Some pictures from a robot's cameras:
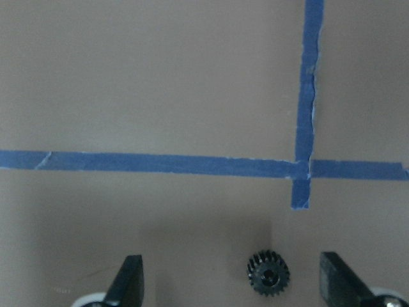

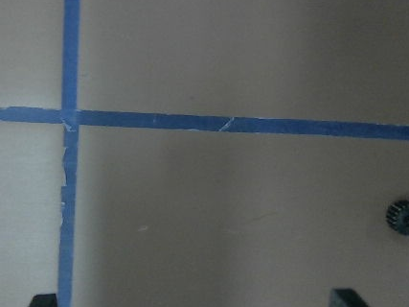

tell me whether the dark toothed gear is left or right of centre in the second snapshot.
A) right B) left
A

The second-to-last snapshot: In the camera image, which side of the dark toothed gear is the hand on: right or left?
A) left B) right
A

